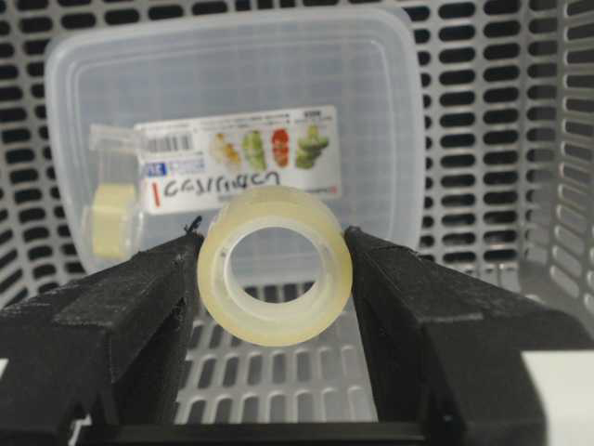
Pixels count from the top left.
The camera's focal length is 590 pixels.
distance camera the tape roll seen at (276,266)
Somewhere near 0.356 meters.

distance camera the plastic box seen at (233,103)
Somewhere near 0.332 meters.

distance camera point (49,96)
Somewhere near 0.326 meters.

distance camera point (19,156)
Somewhere near 0.386 meters.

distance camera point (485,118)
Somewhere near 0.408 meters.

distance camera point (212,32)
Somewhere near 0.323 meters.

